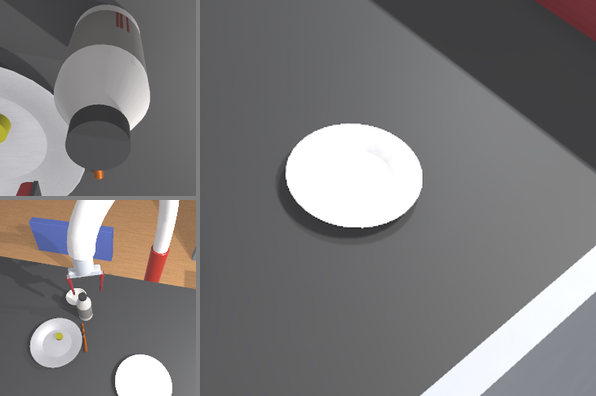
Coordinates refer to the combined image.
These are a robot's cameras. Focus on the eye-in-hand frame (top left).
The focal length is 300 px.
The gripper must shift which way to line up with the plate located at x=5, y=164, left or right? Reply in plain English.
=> The plate located at x=5, y=164 is positioned to the gripper's left.
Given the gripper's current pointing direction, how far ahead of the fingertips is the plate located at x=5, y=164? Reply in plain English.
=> Along the tool axis, the plate located at x=5, y=164 sits beyond the tool tip by 14.9 cm.
